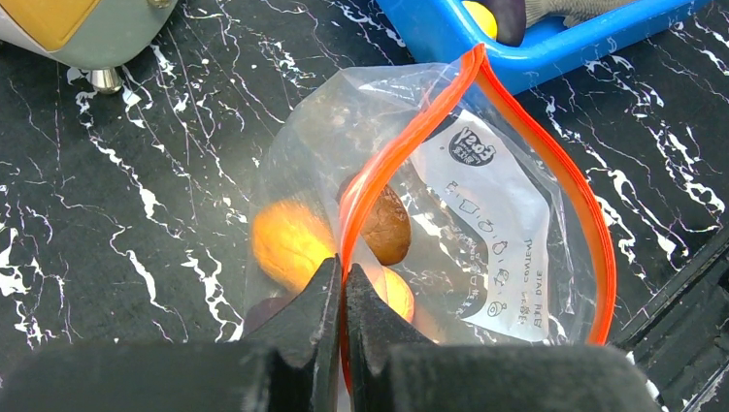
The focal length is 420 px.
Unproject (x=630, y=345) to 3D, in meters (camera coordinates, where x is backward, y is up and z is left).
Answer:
(-0.373, -0.124, -0.235)

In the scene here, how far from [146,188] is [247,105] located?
12.1 cm

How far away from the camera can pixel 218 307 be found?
0.337 metres

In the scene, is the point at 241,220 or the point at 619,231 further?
the point at 619,231

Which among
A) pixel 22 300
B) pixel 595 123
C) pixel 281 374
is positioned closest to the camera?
pixel 281 374

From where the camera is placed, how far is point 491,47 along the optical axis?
304 mm

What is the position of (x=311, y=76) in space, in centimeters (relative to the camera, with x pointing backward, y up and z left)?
(-42.6, 13.1, 5.4)

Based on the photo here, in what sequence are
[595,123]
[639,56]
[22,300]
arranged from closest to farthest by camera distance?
[22,300] → [595,123] → [639,56]

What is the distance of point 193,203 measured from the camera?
0.364m

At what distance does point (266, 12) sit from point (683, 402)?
0.539m

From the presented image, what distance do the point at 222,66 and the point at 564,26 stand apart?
374 mm

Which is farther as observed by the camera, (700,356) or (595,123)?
(595,123)

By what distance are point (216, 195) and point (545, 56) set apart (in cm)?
28.6

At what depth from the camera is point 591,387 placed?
3.1cm

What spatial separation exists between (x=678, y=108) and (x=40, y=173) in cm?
64.2

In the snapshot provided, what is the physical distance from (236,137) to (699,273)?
0.457 metres

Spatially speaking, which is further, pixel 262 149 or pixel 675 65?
pixel 675 65

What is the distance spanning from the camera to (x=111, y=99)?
0.388 m

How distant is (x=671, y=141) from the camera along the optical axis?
0.453 meters

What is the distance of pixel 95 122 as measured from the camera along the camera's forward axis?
0.378 m

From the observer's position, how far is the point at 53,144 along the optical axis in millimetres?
365

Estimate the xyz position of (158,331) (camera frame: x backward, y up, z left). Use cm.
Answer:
(-32.4, -10.0, 16.4)

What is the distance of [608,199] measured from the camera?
1.376ft
